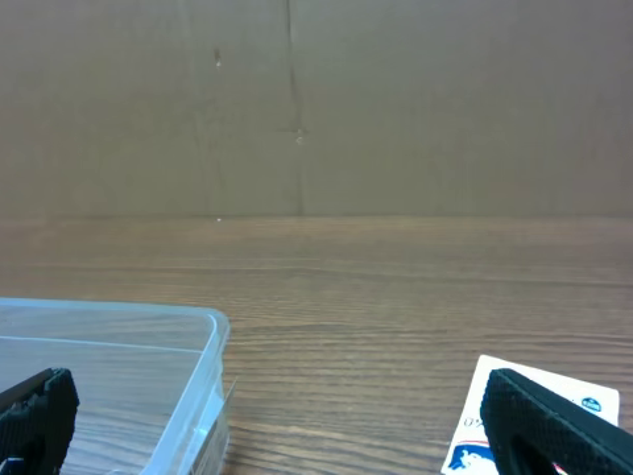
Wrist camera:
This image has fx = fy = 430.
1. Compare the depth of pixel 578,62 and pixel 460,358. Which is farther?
pixel 578,62
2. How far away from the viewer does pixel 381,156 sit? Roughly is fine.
approx. 596 mm
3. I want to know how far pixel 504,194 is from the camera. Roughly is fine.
approx. 604 mm
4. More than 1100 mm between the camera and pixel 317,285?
no
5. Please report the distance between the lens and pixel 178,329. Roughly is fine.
approx. 278 mm
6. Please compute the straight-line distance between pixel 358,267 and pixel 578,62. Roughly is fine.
approx. 346 mm
